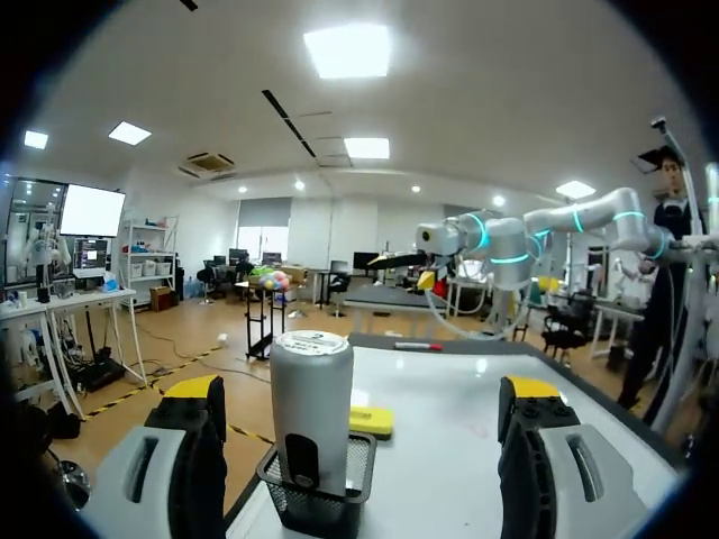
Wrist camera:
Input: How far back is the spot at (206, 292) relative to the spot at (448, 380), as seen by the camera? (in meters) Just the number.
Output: 3.84
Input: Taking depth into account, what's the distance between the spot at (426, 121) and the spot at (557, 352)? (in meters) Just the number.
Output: 3.26
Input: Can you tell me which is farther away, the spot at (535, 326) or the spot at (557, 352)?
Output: spot at (535, 326)
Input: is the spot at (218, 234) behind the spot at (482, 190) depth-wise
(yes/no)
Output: Yes.
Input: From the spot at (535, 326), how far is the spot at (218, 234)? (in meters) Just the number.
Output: 6.93
